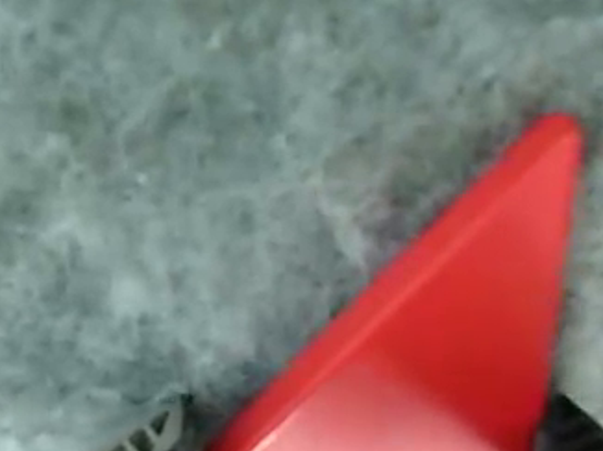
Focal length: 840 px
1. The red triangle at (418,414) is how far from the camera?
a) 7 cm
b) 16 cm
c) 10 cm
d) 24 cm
c
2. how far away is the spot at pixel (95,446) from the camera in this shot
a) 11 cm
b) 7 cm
a
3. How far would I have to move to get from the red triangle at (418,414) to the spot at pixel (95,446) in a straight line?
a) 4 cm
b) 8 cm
a
